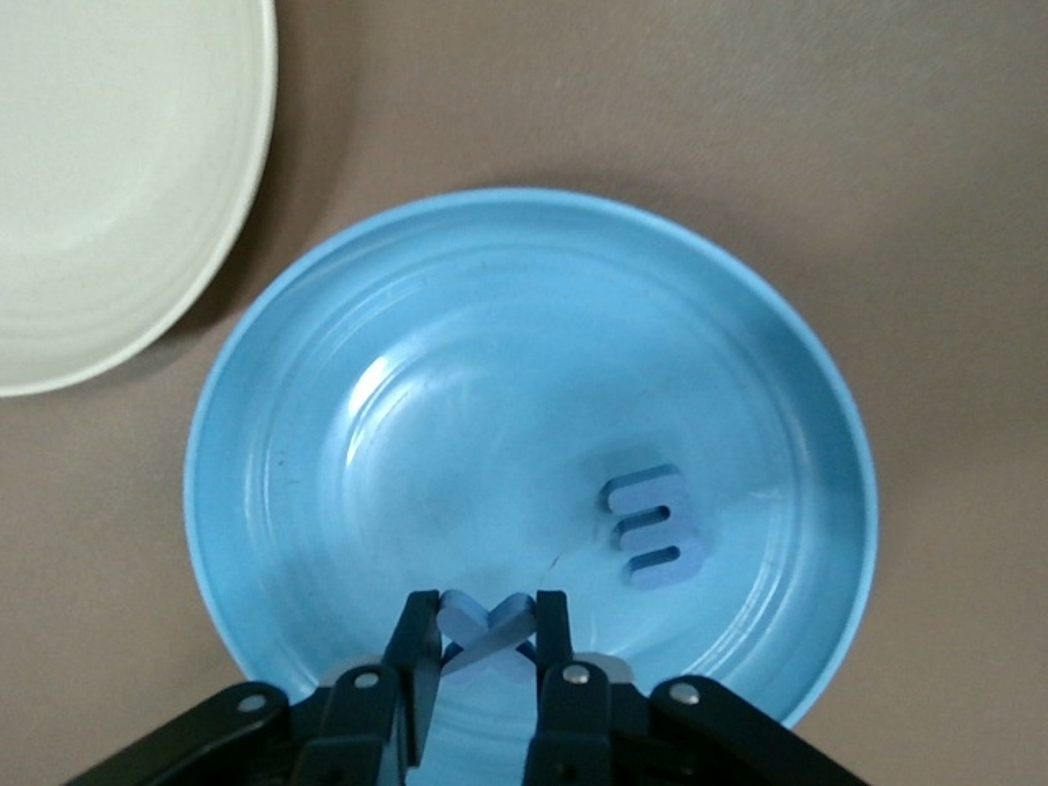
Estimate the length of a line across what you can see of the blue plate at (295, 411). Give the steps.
True span ≈ 18.8 cm
Edges: (191, 434), (873, 468)
Apparent span = √((873 − 191)² + (468 − 434)²) = 683 px
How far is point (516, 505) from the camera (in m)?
0.204
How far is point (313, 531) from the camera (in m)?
0.210
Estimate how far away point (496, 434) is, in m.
0.199
